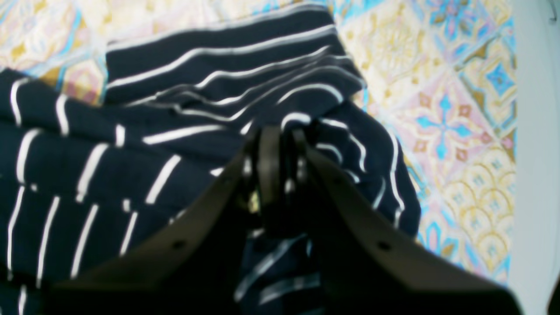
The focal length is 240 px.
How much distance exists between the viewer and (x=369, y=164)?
17.4cm

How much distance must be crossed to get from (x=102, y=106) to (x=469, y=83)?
1.049 feet

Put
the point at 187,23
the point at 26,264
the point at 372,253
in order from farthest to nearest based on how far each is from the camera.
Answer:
the point at 187,23 → the point at 26,264 → the point at 372,253

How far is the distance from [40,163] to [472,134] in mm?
343

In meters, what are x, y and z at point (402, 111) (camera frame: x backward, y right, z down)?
(-0.220, 0.112, -0.042)

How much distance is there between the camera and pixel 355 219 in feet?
0.22

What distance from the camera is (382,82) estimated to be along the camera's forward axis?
22.0cm

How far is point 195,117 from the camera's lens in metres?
0.16

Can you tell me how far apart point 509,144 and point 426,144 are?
0.323 ft

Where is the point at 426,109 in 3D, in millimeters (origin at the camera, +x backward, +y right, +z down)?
(-225, 138, -46)

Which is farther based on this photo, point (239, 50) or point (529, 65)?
point (529, 65)

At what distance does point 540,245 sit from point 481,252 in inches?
2.89

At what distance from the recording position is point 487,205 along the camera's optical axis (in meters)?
0.22

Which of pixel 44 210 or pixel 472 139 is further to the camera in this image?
pixel 472 139

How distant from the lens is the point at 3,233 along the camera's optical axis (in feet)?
0.46

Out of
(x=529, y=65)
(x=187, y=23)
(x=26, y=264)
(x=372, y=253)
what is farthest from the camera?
(x=529, y=65)

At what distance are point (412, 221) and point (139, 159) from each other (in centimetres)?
19.6

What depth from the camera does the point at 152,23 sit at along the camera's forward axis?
0.19 metres

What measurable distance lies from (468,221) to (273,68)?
8.72 inches

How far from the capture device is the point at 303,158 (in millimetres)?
99

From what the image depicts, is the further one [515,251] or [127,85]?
[515,251]

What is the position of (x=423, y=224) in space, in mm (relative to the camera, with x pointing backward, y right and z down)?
(-209, 125, 58)

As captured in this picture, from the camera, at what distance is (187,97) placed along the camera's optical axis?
0.17m
